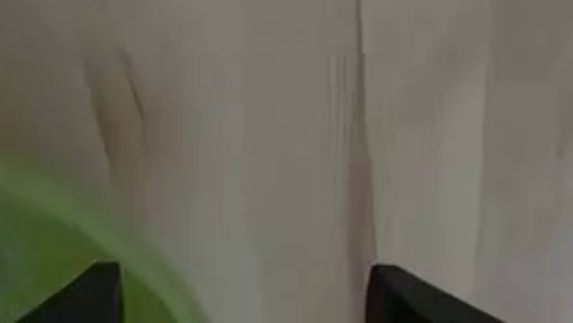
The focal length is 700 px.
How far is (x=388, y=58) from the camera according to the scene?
0.251 meters

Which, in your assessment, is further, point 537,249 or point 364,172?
point 537,249

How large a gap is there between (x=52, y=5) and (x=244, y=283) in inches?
5.26

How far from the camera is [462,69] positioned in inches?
10.36

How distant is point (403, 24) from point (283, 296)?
0.119m

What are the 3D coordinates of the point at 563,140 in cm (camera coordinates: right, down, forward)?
(10.7, -0.8, 29.2)

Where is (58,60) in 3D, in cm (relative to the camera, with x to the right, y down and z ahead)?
(-7.4, -3.2, 21.6)

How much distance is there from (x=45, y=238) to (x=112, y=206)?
31 millimetres

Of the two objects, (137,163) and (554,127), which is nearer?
(137,163)

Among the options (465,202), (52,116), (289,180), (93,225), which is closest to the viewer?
(93,225)

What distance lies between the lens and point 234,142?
0.816ft

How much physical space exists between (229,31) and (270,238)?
0.284ft

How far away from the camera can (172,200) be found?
0.253m

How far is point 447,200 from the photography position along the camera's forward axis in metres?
0.290

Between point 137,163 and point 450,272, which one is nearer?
point 137,163

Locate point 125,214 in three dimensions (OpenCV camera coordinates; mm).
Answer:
(-60, 20, 250)

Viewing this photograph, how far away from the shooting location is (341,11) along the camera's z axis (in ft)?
0.780

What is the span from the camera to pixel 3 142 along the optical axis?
22.2 cm

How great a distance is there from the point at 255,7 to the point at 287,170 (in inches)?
2.51

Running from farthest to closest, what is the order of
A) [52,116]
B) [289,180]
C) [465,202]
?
[465,202], [289,180], [52,116]

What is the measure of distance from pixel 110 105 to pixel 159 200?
0.042 meters

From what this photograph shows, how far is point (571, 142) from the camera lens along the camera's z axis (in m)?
0.294

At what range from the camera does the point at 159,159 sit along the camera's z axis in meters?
0.243
